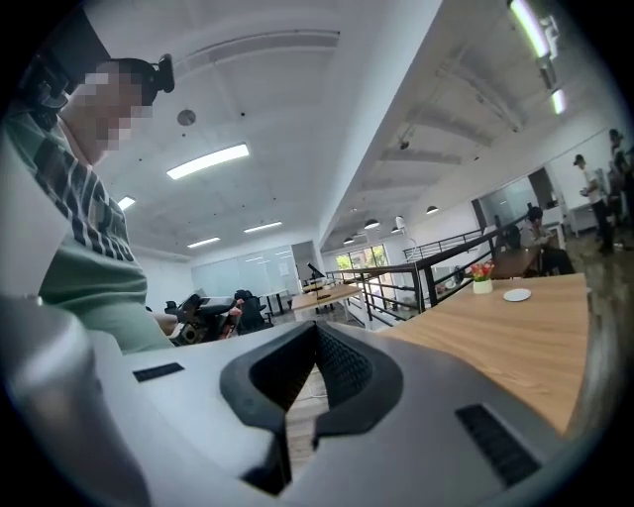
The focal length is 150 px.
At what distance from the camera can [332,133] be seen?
205.4 cm

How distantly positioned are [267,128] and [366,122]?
1.895 metres

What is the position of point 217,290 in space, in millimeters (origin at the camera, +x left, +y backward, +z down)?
(3886, -5040, 1579)

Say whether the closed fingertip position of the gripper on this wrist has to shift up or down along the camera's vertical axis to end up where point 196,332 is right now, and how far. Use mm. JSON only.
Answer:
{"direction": "down", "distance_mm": 116}

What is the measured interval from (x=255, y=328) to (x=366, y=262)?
5.878 m

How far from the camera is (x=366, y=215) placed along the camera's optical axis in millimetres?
6894

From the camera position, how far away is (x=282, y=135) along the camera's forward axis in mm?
2368

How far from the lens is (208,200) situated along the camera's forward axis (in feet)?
11.756

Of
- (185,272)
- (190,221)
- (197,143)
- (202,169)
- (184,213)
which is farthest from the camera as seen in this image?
(185,272)

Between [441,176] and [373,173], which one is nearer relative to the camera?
[373,173]

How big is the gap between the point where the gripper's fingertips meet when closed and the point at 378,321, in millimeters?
2374

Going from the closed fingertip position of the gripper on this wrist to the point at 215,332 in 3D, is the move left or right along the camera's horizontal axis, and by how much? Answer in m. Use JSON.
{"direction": "left", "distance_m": 0.197}

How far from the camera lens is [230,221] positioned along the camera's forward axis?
512.3 cm

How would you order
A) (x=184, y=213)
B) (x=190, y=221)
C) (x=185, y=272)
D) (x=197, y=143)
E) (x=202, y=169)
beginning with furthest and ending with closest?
(x=185, y=272)
(x=190, y=221)
(x=184, y=213)
(x=202, y=169)
(x=197, y=143)

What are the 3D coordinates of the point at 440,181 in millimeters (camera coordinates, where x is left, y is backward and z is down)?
(-5513, -5291, -3078)

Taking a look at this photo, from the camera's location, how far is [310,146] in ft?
9.219

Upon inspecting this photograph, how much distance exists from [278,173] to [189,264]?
5.316 metres

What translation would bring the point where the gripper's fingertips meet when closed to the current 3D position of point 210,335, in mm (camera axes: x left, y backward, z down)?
(210, -132, 119)

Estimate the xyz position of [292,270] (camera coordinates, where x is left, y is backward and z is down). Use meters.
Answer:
(0.948, -5.506, 0.786)

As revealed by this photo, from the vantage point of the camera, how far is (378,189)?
5.440 metres

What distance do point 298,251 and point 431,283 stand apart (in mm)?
5072

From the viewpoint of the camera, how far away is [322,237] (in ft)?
16.101

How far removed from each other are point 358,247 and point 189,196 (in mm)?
6838

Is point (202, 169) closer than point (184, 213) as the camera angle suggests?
Yes

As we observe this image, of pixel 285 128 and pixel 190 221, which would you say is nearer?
pixel 285 128

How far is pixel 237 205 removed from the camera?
4.336 meters

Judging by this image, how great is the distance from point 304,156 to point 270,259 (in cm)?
378.2
